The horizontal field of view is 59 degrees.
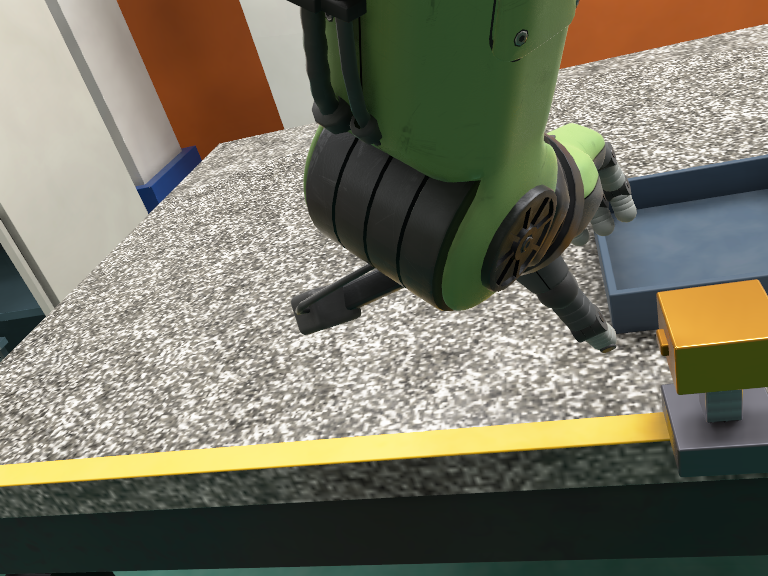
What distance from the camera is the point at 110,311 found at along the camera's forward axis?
97.1 cm

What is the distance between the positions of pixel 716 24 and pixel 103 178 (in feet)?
8.25

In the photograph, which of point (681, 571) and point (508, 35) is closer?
point (508, 35)

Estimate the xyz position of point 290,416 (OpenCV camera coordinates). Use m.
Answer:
(-0.090, 0.124, 0.657)

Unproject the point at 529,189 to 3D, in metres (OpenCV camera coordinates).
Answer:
(0.045, -0.030, 0.208)

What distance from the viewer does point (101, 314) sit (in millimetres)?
970

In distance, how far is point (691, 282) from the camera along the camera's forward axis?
594 millimetres

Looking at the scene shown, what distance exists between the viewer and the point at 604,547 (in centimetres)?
62.1

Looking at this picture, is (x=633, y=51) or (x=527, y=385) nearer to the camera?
(x=527, y=385)

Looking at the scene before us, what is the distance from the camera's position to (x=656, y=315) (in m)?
0.61

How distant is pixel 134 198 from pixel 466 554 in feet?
5.70

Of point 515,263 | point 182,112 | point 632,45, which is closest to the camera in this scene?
point 515,263

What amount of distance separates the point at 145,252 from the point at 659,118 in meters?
0.84

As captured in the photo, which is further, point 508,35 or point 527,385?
point 527,385

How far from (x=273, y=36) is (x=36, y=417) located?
1814mm

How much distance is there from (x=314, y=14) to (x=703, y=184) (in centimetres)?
72.3

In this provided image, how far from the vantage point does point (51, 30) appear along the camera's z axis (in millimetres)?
1831

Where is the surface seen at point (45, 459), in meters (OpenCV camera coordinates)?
(-0.351, 0.178, 0.705)

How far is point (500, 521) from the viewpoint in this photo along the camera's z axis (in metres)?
0.62

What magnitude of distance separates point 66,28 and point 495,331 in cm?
231.8

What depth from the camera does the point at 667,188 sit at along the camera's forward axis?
787 millimetres

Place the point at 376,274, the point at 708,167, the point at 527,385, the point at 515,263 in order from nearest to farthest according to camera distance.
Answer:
1. the point at 515,263
2. the point at 376,274
3. the point at 527,385
4. the point at 708,167

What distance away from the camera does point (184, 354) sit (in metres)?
0.81
